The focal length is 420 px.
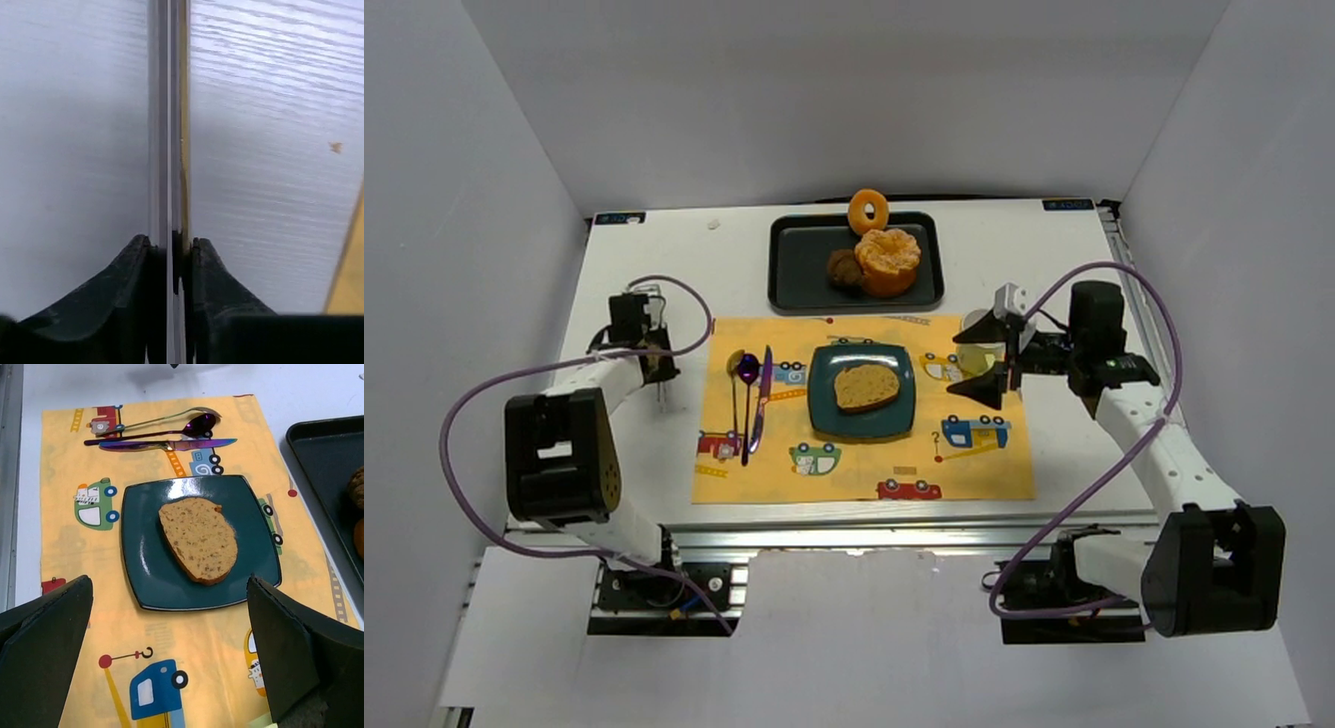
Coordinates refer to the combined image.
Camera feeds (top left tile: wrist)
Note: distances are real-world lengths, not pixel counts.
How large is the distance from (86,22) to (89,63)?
1.5 cm

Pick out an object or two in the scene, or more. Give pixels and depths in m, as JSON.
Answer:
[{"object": "thin strip", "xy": [171, 101], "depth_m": 0.161}]

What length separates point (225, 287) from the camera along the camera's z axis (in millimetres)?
94

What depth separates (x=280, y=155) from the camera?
16.5cm

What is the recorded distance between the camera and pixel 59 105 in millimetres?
165

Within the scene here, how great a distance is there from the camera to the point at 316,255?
0.564ft

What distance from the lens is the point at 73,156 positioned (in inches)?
6.64

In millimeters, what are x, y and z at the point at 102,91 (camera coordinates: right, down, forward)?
(-31, -35, 163)

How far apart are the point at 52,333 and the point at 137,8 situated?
0.13 meters

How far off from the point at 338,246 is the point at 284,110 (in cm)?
6.0

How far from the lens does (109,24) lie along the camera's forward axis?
0.16m

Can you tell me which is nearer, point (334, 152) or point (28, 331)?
point (28, 331)

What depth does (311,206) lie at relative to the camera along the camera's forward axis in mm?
168

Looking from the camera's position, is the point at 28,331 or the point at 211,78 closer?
the point at 28,331

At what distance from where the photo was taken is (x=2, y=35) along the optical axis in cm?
16.1

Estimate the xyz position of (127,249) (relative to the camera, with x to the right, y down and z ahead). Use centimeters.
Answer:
(-1.7, 2.1, 12.8)

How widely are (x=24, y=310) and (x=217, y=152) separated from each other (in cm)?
10.8
